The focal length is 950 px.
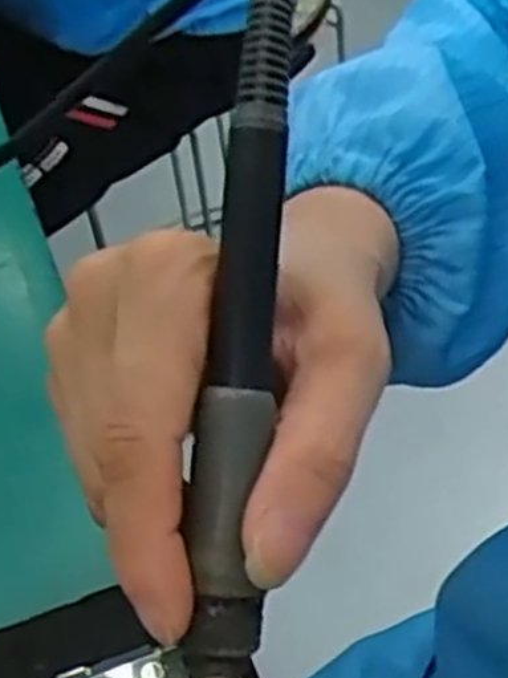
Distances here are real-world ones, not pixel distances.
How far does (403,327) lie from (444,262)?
2.5 centimetres

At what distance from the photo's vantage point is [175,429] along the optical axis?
0.651 ft

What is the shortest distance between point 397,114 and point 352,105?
2.3 centimetres

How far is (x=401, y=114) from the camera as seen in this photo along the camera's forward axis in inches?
11.70

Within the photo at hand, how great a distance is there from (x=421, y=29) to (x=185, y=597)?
0.243 meters

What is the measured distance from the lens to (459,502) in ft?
2.537

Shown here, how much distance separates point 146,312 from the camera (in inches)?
8.17

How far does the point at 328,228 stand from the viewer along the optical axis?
282mm

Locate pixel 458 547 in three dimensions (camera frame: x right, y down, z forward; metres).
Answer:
(0.168, 0.171, 0.758)

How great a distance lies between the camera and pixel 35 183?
83.4 centimetres

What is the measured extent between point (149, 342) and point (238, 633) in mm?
65

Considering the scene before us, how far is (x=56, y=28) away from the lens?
0.777 m

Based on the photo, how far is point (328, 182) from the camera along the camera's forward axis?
29.9 cm

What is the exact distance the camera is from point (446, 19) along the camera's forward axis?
0.357 m

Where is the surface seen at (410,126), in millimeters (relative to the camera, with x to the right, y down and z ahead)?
(47, -61, 295)

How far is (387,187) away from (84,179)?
1.963 ft

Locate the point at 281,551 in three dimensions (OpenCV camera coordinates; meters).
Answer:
(0.006, 0.045, 0.195)
